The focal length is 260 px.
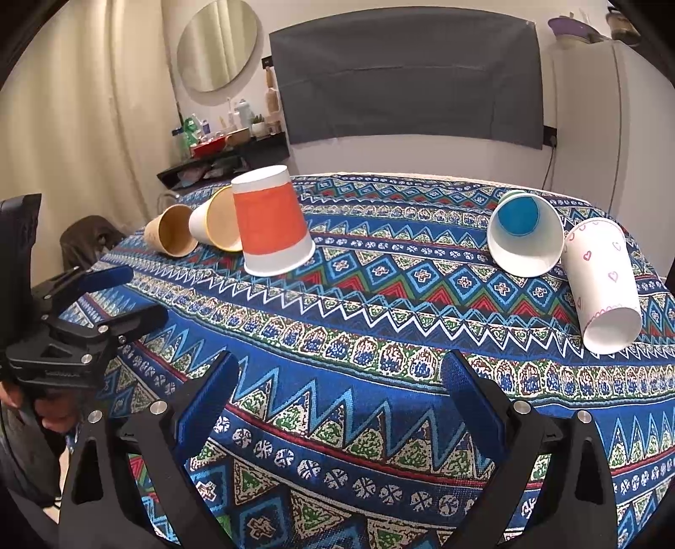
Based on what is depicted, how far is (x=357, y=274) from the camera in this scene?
225mm

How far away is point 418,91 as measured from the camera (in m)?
0.787

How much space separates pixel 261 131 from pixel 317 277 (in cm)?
111.5

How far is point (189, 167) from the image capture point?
102.3 cm

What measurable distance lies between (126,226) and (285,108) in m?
0.952

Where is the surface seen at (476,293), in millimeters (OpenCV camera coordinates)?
(112, 9, 186)

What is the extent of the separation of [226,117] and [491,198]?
130.0 centimetres

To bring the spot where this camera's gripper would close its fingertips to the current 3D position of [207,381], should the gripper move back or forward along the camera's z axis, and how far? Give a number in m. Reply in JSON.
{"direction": "back", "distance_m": 0.046}

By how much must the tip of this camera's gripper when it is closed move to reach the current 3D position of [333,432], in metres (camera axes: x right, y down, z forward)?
(-0.003, 0.043, -0.009)

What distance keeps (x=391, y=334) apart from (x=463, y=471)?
0.100 meters

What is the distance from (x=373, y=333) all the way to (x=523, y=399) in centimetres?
10.9

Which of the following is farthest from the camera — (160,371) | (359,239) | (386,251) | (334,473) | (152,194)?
(152,194)

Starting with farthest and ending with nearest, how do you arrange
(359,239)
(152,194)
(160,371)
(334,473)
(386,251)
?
1. (152,194)
2. (359,239)
3. (386,251)
4. (160,371)
5. (334,473)

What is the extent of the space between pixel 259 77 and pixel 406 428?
1382mm

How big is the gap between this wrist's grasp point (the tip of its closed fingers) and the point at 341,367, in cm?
2.9

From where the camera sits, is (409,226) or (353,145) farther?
(353,145)

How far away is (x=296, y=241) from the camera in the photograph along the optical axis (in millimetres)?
238

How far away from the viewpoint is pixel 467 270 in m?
0.208

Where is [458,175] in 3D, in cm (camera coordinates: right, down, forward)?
(52.4, -45.5, 95.4)

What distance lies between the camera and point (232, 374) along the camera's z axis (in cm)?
10.2

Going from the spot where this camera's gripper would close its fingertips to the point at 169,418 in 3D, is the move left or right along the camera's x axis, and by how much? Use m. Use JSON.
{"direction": "left", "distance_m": 0.054}

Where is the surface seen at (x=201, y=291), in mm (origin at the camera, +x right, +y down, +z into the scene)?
(-136, 9, 237)

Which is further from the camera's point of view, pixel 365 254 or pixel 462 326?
pixel 365 254

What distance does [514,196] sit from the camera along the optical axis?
16.6cm

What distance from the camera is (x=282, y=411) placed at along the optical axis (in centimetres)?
13.4

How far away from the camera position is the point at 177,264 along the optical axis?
0.293 m

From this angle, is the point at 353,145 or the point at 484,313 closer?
the point at 484,313
